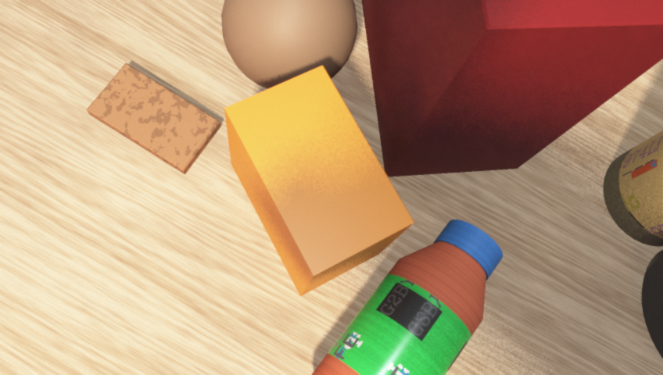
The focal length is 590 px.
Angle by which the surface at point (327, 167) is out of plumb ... 90 degrees
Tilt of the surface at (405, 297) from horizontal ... 34 degrees
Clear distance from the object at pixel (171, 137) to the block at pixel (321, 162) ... 1.6 cm
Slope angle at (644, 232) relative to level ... 90 degrees
